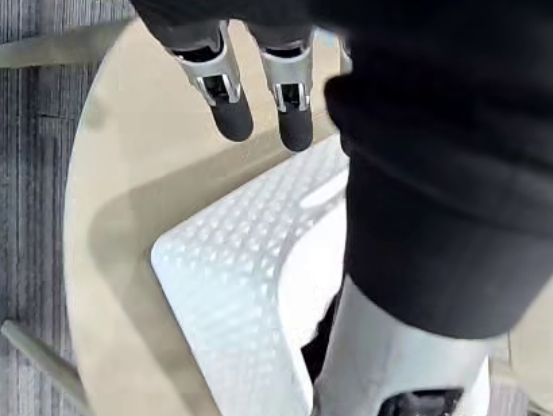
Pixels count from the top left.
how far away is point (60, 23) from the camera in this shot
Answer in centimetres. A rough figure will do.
62 centimetres.
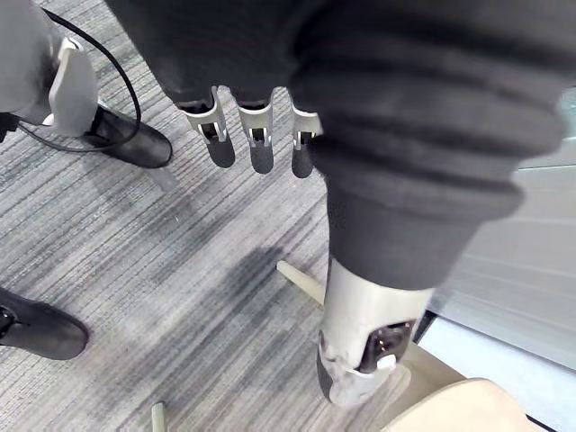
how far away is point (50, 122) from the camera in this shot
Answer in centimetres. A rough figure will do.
23 centimetres.
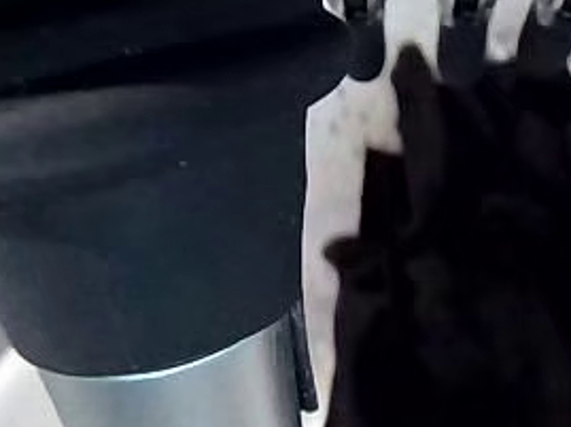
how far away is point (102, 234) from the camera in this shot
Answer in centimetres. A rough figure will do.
7 centimetres.
